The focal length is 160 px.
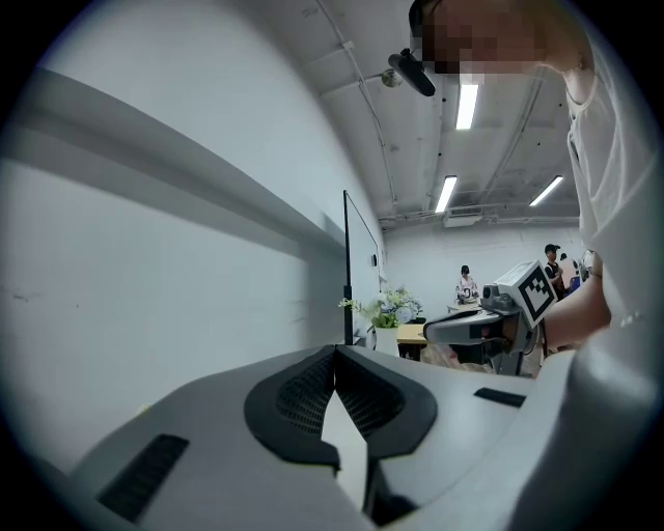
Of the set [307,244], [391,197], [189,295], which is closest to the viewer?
[189,295]

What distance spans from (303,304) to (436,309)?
14.823 ft

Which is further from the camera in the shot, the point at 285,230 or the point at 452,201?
the point at 452,201

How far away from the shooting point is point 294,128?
2.437ft

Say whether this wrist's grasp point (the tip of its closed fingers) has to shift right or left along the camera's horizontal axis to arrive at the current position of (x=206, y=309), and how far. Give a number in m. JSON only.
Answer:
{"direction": "left", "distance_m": 0.431}

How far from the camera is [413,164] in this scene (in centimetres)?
251.8

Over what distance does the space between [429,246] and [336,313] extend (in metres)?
4.326

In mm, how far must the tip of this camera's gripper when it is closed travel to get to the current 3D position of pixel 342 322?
1513

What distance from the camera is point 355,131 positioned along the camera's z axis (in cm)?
182.7

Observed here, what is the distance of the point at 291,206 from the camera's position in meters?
0.674

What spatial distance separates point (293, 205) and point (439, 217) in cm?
518.4

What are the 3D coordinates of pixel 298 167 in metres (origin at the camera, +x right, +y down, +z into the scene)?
(-0.182, -0.535, 0.759)

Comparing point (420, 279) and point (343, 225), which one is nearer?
point (343, 225)

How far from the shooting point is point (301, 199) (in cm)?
75.4

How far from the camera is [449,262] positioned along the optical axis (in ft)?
13.229

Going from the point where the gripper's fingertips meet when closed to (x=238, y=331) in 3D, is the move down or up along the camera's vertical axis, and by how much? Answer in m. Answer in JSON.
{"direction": "down", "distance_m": 0.205}

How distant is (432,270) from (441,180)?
251.3cm

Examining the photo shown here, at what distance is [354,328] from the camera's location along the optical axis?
76.6 centimetres

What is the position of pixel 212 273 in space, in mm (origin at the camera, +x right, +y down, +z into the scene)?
(-420, 26, 472)

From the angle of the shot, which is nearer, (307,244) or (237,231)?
(237,231)

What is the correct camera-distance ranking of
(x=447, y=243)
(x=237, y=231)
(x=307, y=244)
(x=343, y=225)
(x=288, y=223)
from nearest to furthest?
(x=237, y=231), (x=288, y=223), (x=307, y=244), (x=343, y=225), (x=447, y=243)

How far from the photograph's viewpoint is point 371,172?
2670 millimetres

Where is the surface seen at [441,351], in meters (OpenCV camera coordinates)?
(2.120, 1.655, 2.444)

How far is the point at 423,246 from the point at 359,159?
3.404 metres

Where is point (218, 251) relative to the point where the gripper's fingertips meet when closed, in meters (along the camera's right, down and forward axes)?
(-0.424, -0.106, 0.391)

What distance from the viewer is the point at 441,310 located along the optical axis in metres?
3.904

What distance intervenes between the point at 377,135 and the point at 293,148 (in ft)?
6.401
